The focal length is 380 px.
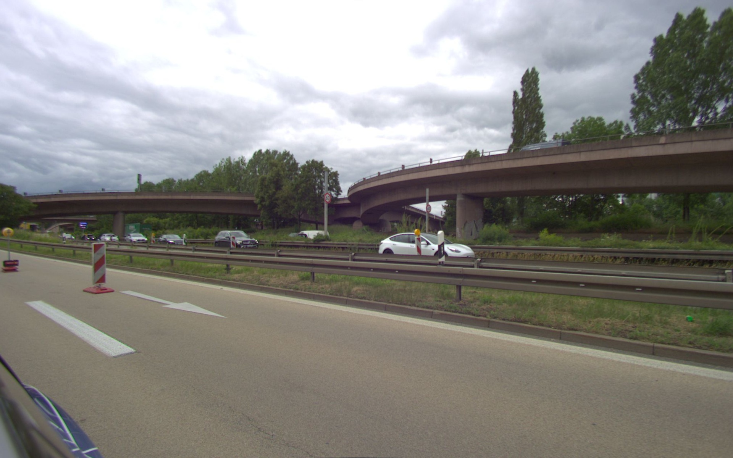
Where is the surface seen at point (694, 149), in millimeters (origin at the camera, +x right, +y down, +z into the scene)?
(19239, -4404, 21950)

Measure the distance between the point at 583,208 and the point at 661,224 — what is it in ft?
40.6

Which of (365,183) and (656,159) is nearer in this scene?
(656,159)

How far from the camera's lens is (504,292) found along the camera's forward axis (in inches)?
285

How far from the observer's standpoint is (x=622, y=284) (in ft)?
16.9

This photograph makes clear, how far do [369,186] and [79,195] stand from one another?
5251 cm

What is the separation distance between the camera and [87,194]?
6635 cm

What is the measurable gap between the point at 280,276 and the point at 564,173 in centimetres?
2674

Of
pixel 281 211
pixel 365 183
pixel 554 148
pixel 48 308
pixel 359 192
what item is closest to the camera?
pixel 48 308

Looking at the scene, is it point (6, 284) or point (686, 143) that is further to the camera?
point (686, 143)

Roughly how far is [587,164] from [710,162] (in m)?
6.52

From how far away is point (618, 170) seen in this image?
2678 centimetres

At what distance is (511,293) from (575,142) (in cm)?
2900

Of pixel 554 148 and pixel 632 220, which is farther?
pixel 632 220

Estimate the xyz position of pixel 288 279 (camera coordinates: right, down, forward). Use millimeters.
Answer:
(-1944, 1350, 10148)

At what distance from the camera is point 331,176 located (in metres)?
57.2

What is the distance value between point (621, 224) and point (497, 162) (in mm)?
12470

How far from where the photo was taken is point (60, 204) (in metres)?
68.6

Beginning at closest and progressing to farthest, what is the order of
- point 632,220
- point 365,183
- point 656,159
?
1. point 656,159
2. point 632,220
3. point 365,183

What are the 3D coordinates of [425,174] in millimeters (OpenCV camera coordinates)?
(6599, -5271, 38670)

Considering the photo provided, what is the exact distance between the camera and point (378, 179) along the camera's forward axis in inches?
1885

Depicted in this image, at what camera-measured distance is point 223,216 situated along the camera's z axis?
7665 centimetres

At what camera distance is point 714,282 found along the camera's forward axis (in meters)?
5.56
